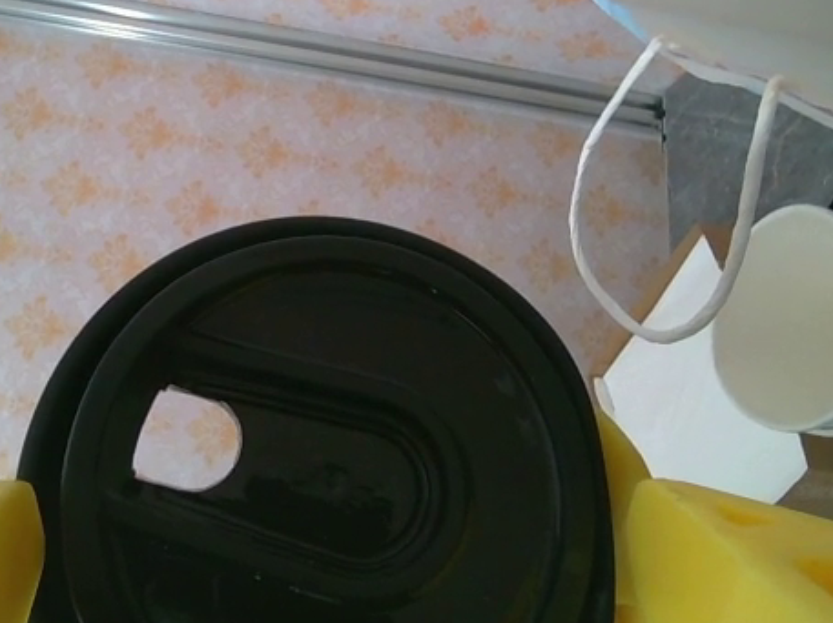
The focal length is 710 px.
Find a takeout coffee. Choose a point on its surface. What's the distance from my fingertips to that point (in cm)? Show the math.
Where the fingertips would meet: pixel (332, 511), depth ≈ 9.3 cm
Takeout coffee: pixel (341, 359), depth ≈ 10.4 cm
Ahead = object depth - fingertip depth = 10.4 - 9.3 = 1.1 cm
Right of the fingertips ≈ 0.1 cm
Down from the fingertips ≈ -1.8 cm
Total distance = √(ahead² + right² + down²) = √(1.1² + 0.1² + (-1.8)²) = 2.1 cm
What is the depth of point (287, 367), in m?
0.102
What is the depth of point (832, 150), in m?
0.494
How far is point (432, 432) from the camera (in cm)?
10.0
